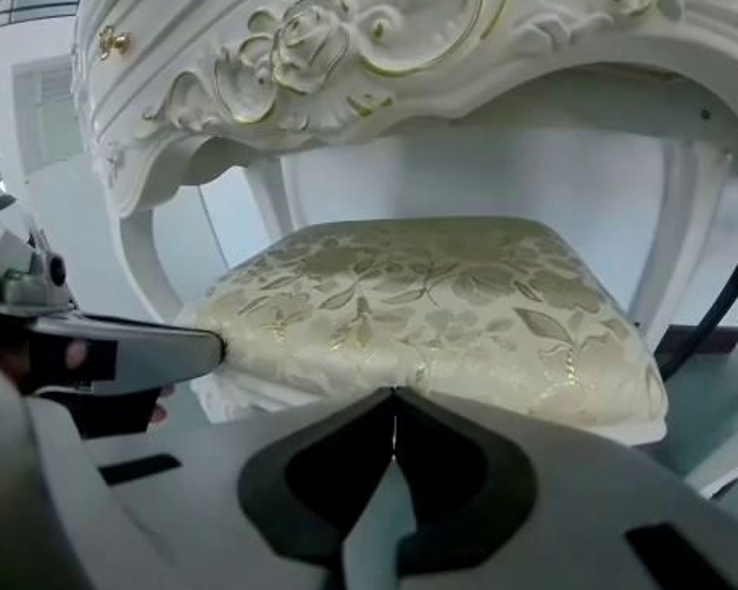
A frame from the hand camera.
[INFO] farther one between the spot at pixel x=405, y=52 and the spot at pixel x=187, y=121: The spot at pixel x=187, y=121.
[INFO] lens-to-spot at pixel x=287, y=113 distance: 88 mm.
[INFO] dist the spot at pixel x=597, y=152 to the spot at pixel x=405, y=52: 485 mm.
